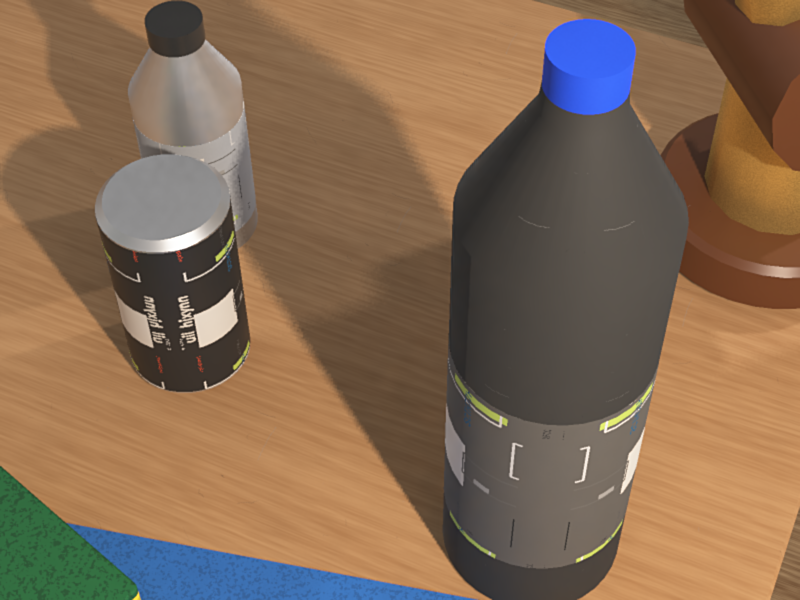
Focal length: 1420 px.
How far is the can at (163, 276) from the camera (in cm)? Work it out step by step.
Real size ~ 6.3 cm
Edge pixels: (114, 289), (238, 258)
Apparent size = sqrt((238 - 114)**2 + (289 - 258)**2) = 128 px
Depth = focal length * real size / apparent size = 1420 * 6.3 / 128 = 69.9 cm
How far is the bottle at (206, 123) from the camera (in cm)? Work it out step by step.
Real size ~ 5.9 cm
Edge pixels: (136, 133), (245, 119)
Apparent size = sqrt((245 - 136)**2 + (133 - 119)**2) = 110 px
Depth = focal length * real size / apparent size = 1420 * 5.9 / 110 = 76.2 cm
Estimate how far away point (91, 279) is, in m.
0.822
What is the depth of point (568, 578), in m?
0.665
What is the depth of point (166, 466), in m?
0.740
